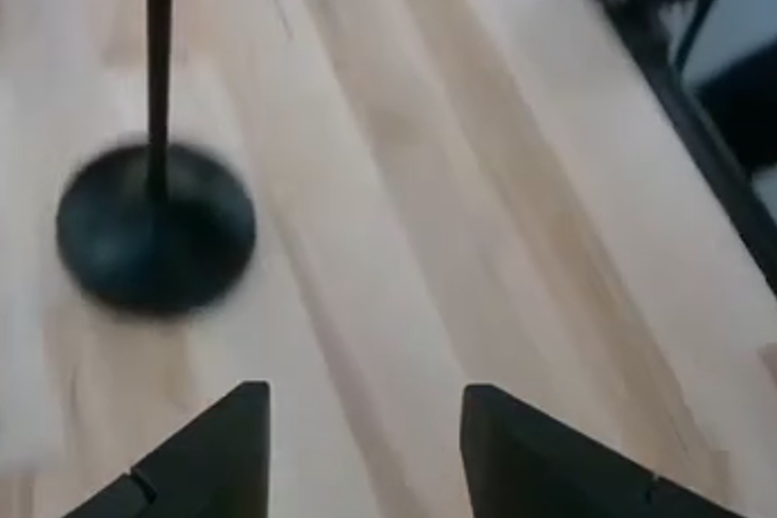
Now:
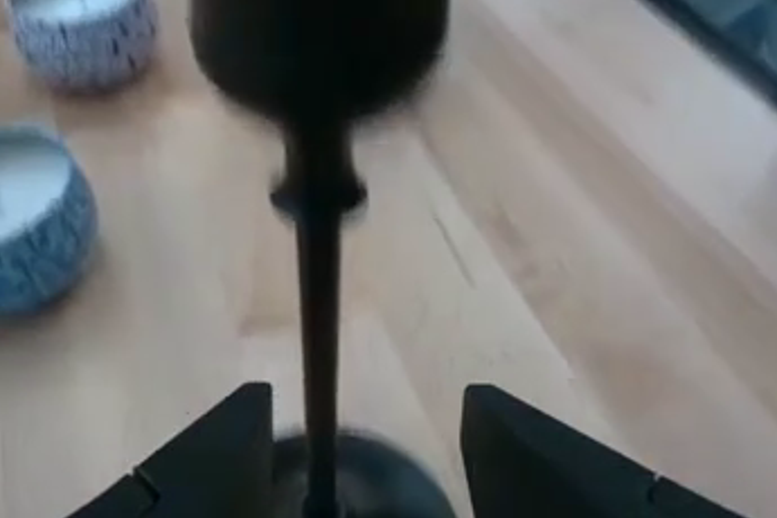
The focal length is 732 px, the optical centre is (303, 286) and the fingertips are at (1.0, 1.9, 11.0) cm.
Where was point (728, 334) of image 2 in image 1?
[473, 113]
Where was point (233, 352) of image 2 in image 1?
[97, 80]
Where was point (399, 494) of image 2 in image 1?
[215, 193]
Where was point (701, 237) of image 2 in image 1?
[473, 36]
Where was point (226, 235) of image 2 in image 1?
out of view
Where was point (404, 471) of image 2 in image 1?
[219, 178]
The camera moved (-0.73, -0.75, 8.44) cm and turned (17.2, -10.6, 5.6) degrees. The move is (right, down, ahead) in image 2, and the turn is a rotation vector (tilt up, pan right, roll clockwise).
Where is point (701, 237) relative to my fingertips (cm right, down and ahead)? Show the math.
Same point in image 1: (473, 36)
Lens distortion: small
Corrected for the turn = (473, 36) rotated by (-17.2, 10.6, -5.6) degrees = (594, 236)
Disparity in x = 594 − 701 = -107 px
Pixels from centre = 594 − 303 = 291 px
Depth = (focal length × move right − pixels from centre × move ahead) / disparity = (732 × (-0.73) − 291 × 8.44) / (-107) = (-534.36 − 2456.04) / (-107) = -2990.4 / (-107) = 27.9 cm
Right of the camera = (x − centre x) × depth / focal length = (701 − 303) × 27.9 / 732 = 15.2 cm
Down from the camera = (y − centre y) × depth / focal length = (237 − 286) × 27.9 / 732 = -1.9 cm
Offset = (right, down, depth) − fingertips = (15.2, -1.9, 27.9) − (1.0, 1.9, 11.0) = (14.2, -3.8, 16.9) cm
Between the fingers? no
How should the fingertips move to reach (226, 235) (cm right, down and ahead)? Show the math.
Same point in image 1: out of view, so can't triangulate
Depth ≈ 28.2 cm
Right of the camera = (x − centre x) × depth / focal length = (226 − 303) × 28.2 / 732 = -3.0 cm
Down from the camera = (y − centre y) × depth / focal length = (235 − 286) × 28.2 / 732 = -2.0 cm
Offset = (right, down, depth) − fingertips = (-3.0, -2.0, 28.2) − (1.0, 1.9, 11.0) = (-4.0, -3.9, 17.2) cm
Between the fingers? no
